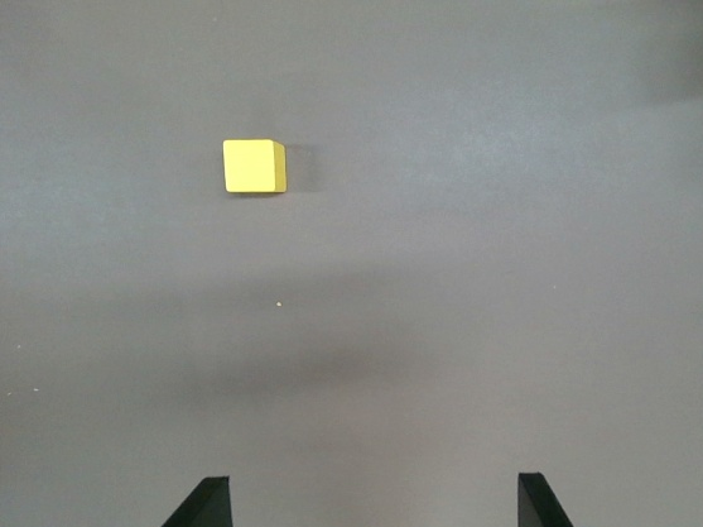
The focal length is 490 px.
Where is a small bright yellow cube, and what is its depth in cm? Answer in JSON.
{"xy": [254, 161], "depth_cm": 47.4}
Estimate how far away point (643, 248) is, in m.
0.54
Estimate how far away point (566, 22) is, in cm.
49.4
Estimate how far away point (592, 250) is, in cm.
54.0
